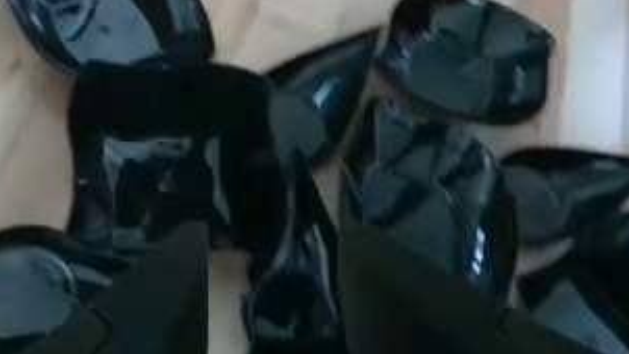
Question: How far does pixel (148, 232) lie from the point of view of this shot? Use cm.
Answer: Seen from the camera, pixel (148, 232) lies at a depth of 27.5 centimeters.

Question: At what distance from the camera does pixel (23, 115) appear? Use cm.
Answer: The estimated depth of pixel (23, 115) from the camera is 29.0 centimeters.

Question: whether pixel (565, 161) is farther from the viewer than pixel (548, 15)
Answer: no

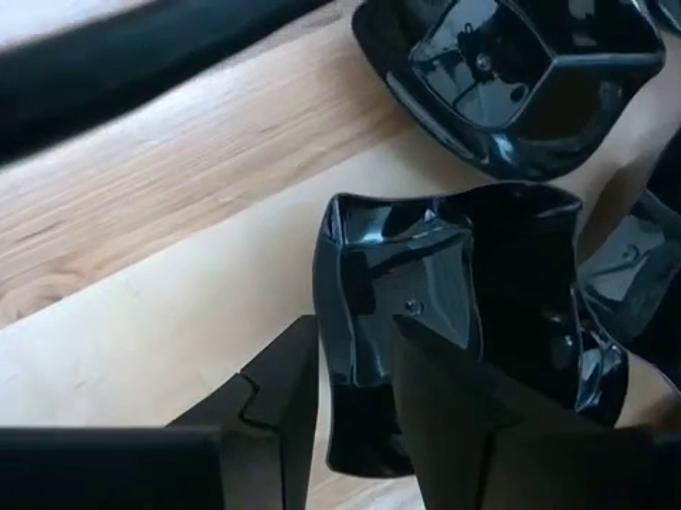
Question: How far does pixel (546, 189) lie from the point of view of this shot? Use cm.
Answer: Seen from the camera, pixel (546, 189) lies at a depth of 15.4 centimeters.

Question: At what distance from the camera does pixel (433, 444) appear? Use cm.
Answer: The estimated depth of pixel (433, 444) from the camera is 7.9 centimeters.

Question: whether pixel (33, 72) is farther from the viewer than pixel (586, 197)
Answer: no

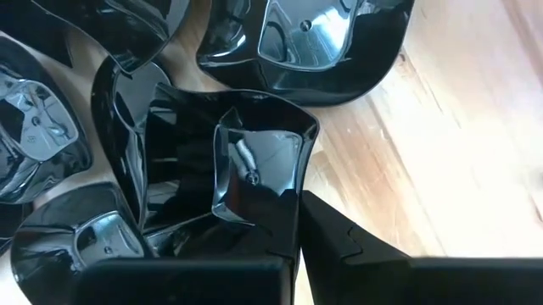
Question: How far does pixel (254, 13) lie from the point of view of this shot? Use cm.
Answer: Seen from the camera, pixel (254, 13) lies at a depth of 13.1 centimeters.

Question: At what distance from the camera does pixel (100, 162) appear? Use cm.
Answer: The estimated depth of pixel (100, 162) from the camera is 17.3 centimeters.

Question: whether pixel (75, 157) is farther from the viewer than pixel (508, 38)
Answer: yes

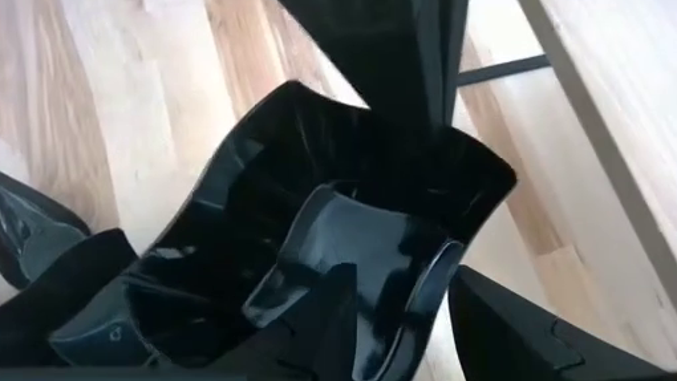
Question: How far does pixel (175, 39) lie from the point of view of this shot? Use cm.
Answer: Seen from the camera, pixel (175, 39) lies at a depth of 33.7 centimeters.

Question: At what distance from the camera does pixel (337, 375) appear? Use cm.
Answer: The estimated depth of pixel (337, 375) from the camera is 7.5 centimeters.

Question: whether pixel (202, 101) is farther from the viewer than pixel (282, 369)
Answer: yes

